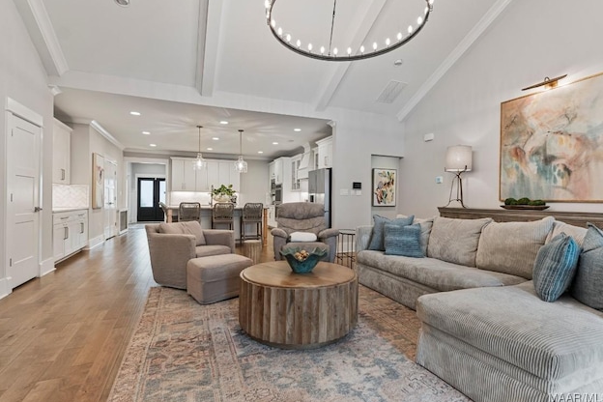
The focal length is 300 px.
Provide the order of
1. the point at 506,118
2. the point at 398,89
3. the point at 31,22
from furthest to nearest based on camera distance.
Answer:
the point at 398,89
the point at 506,118
the point at 31,22

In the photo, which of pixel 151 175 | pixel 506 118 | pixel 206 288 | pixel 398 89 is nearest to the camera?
pixel 206 288

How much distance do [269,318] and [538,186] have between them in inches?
155

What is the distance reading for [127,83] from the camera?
4.54 m

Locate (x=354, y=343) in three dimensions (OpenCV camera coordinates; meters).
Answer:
(0.39, 1.05, 2.20)

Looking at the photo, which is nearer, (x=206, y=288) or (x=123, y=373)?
(x=123, y=373)

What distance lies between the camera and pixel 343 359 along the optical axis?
1.98m

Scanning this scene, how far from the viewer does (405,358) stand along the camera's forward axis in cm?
200

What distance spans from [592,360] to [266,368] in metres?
1.65

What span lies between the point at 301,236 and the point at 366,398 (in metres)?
3.06

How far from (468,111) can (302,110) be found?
2.80 meters

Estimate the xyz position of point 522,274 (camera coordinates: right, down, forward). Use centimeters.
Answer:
(182, 61, 248)

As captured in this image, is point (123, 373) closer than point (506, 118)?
Yes

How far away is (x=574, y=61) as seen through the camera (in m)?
3.61

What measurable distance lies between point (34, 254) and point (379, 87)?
18.9 feet

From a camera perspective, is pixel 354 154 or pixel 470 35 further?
pixel 354 154

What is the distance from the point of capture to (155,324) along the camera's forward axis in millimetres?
2501

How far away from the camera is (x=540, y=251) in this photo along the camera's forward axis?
1984mm

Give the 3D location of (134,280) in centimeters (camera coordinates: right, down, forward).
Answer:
(-213, 102, 384)

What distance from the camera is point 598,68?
339 cm

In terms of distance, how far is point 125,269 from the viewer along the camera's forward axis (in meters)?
4.45

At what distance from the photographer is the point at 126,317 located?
8.71 feet

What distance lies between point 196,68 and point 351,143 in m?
3.06
